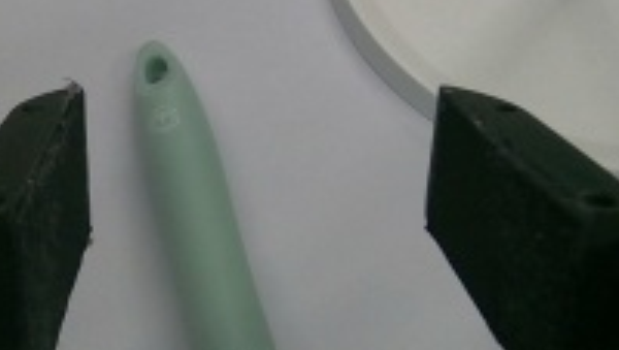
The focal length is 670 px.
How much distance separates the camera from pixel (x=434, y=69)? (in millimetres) 263
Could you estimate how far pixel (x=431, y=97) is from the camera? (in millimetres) 258
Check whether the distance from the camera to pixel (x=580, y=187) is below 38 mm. no
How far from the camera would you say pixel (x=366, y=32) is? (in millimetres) 267
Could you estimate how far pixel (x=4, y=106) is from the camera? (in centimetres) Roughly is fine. 23
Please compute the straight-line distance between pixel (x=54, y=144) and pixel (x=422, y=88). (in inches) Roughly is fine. 8
